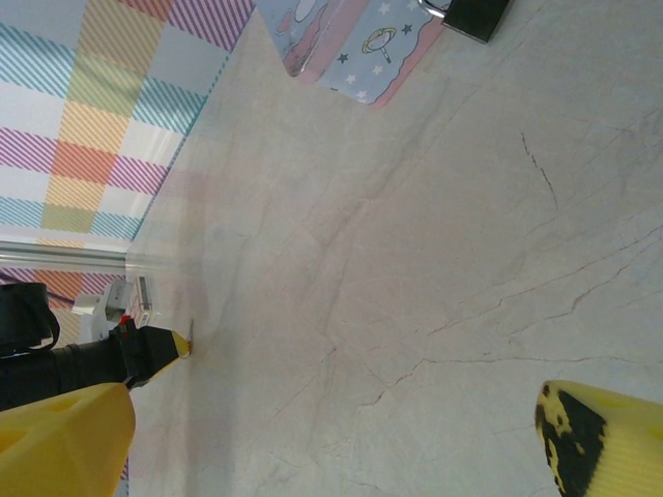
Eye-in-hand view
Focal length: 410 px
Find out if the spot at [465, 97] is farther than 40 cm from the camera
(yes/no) No.
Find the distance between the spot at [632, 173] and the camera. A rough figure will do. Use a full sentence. The spot at [632, 173] is at a depth of 17 cm.
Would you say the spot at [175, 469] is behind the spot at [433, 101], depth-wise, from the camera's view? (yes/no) Yes.
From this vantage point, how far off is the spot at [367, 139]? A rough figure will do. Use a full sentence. The spot at [367, 139] has a depth from the camera of 30 cm.
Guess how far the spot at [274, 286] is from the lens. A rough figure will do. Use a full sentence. Relative to the camera, the spot at [274, 286] sits at a depth of 39 cm.
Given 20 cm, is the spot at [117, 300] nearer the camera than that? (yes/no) No.
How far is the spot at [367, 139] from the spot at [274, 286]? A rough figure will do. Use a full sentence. Between the spot at [367, 139] and the spot at [274, 286], the distance is 17 cm.
